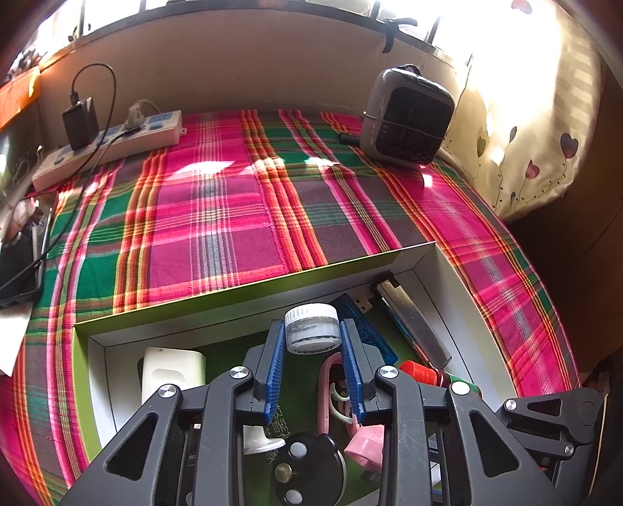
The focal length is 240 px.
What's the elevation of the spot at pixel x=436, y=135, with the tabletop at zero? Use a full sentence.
Measured up from the tabletop, the spot at pixel x=436, y=135 is at 0.069 meters.

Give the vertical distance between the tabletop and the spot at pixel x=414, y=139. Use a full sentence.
Relative to the tabletop, the height of the spot at pixel x=414, y=139 is 0.051 meters.

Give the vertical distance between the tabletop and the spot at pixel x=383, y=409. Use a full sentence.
Measured up from the tabletop, the spot at pixel x=383, y=409 is at 0.065 meters.

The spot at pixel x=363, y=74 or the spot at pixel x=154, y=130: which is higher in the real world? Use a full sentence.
The one that's higher is the spot at pixel x=363, y=74.

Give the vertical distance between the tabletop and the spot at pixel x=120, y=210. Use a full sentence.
The spot at pixel x=120, y=210 is 0.000 meters above the tabletop.

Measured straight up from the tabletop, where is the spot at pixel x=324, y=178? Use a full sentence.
The spot at pixel x=324, y=178 is 0.000 meters above the tabletop.

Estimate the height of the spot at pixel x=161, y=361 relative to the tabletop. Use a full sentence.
Relative to the tabletop, the height of the spot at pixel x=161, y=361 is 0.022 meters.

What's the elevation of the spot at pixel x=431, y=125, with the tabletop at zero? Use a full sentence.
The spot at pixel x=431, y=125 is 0.080 meters above the tabletop.

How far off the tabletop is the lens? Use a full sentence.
The camera is 0.138 meters above the tabletop.

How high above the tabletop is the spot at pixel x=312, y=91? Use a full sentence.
Relative to the tabletop, the height of the spot at pixel x=312, y=91 is 0.037 meters.

